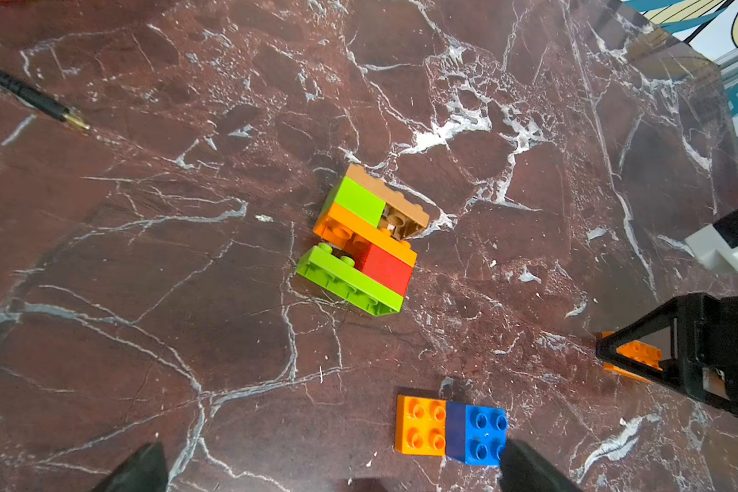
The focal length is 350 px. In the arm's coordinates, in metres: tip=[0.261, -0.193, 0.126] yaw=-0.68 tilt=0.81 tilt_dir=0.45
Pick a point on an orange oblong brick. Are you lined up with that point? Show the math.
Orange oblong brick: pixel (341, 228)
Going straight down, the gripper lands at: (249, 405)
Offset right in the picture ~ 0.048 m
Offset up in the picture ~ 0.098 m
Picture right, in the arm's axes = (cos(yaw), sin(yaw)) = (cos(-0.68), sin(-0.68)) = (0.778, -0.629)
Picture up, in the arm's axes = (-sin(yaw), cos(yaw)) = (0.629, 0.778)
Move = offset right * picture right + offset up * picture up = 0.048 * (0.778, -0.629) + 0.098 * (0.629, 0.778) = (0.099, 0.046) m
Goal = tip + move = (0.261, -0.193) + (0.099, 0.046) = (0.360, -0.147) m
Distance to move = sqrt(0.099**2 + 0.046**2) = 0.109 m
Lined up (within 0.02 m)? 0.109 >= 0.02, so no
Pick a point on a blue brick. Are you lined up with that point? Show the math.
Blue brick: pixel (475, 425)
Going straight down, the gripper lands at: (249, 405)
Offset right in the picture ~ 0.130 m
Offset up in the picture ~ -0.014 m
Picture right, in the arm's axes = (cos(yaw), sin(yaw)) = (cos(-0.68), sin(-0.68)) = (0.778, -0.629)
Picture up, in the arm's axes = (-sin(yaw), cos(yaw)) = (0.629, 0.778)
Move = offset right * picture right + offset up * picture up = 0.130 * (0.778, -0.629) + (-0.014) * (0.629, 0.778) = (0.092, -0.093) m
Goal = tip + move = (0.261, -0.193) + (0.092, -0.093) = (0.353, -0.286) m
Distance to move = sqrt(0.092**2 + (-0.093)**2) = 0.131 m
Lined up (within 0.02 m)? 0.131 >= 0.02, so no
